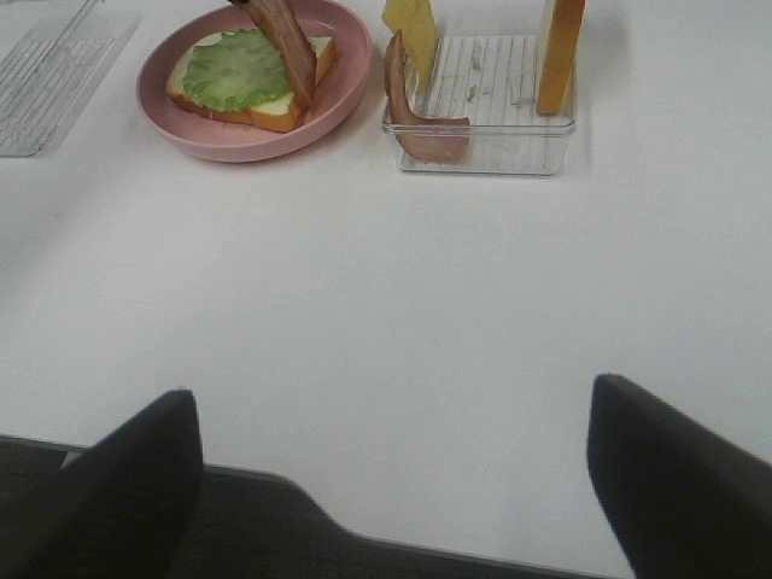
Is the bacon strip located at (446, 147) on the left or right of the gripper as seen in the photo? Right
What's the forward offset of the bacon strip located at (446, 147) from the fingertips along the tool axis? 33.2 centimeters
